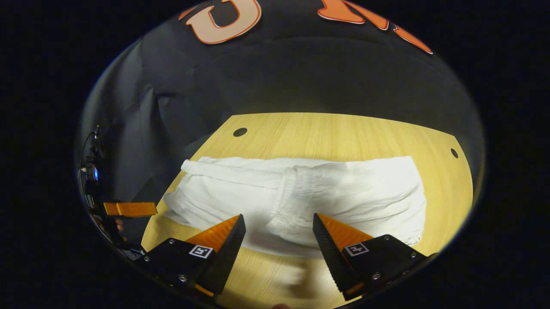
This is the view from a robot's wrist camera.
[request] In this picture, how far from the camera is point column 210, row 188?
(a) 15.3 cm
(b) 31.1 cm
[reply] (b) 31.1 cm
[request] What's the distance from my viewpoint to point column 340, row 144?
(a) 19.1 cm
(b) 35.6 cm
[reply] (b) 35.6 cm
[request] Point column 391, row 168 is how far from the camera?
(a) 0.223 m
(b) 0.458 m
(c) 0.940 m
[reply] (a) 0.223 m
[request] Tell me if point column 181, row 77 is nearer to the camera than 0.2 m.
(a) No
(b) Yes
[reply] (a) No
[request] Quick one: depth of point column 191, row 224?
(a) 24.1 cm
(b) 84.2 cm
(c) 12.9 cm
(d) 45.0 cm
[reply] (a) 24.1 cm
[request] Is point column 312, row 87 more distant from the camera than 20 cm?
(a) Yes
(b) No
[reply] (a) Yes
